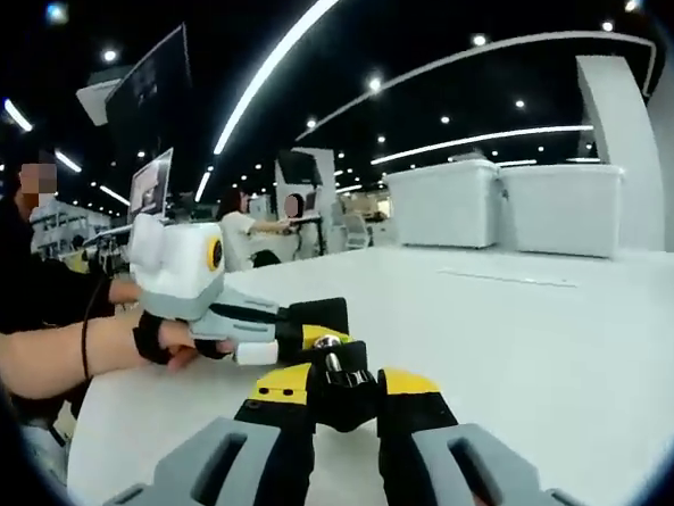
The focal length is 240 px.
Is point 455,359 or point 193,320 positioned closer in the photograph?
point 193,320

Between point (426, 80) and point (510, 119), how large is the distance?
1.951m

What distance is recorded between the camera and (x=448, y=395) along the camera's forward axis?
0.433 ft

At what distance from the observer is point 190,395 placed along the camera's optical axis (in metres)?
0.135

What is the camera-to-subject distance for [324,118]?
3.623 m

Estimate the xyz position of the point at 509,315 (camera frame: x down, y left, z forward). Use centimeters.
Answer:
(7.5, -20.4, 22.4)

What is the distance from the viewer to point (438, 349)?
0.194 m

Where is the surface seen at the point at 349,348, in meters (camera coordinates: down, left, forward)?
(0.063, -0.008, 0.149)

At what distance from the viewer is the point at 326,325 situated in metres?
0.203

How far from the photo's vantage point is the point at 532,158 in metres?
3.294

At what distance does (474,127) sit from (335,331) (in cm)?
498.2

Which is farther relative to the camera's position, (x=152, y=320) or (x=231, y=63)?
(x=231, y=63)

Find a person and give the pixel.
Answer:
[26, 308]

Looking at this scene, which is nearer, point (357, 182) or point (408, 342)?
point (408, 342)

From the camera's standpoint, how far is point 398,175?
839mm

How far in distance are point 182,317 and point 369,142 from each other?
16.937 feet

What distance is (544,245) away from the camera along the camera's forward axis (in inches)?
19.21

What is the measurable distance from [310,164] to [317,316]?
2.082 m
